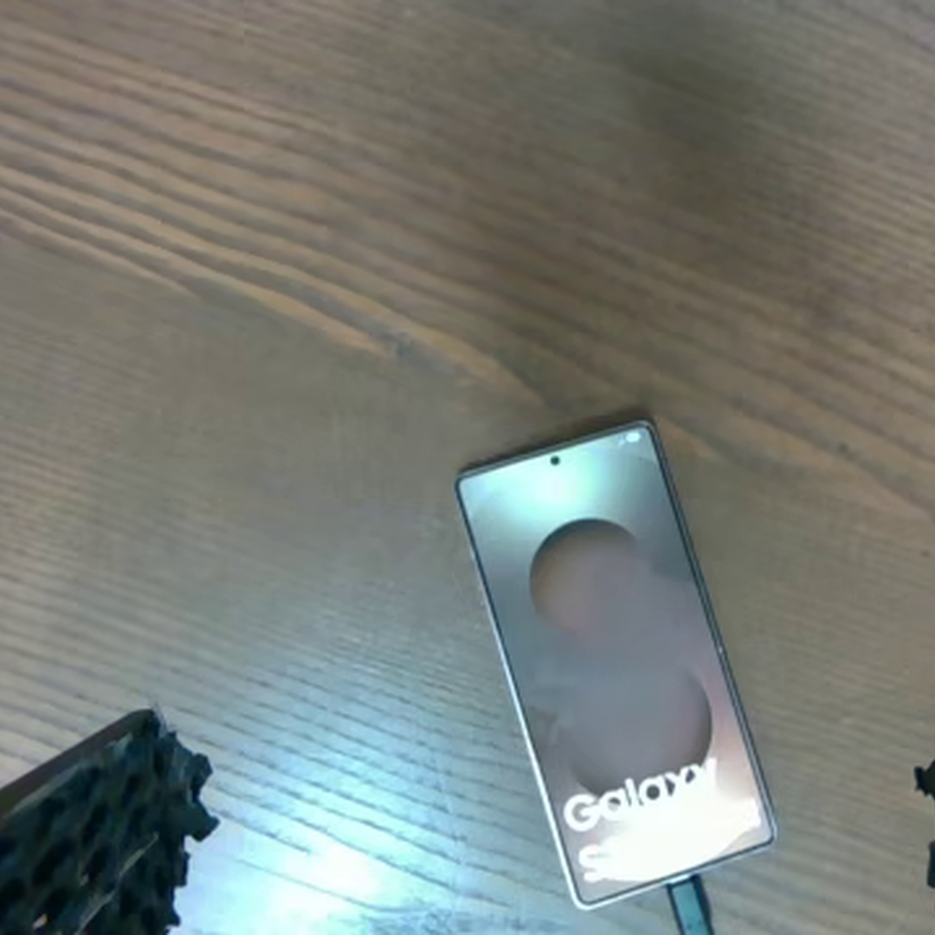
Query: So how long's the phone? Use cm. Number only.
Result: 16.2
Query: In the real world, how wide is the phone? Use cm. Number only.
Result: 7.9
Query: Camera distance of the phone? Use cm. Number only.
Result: 31.0
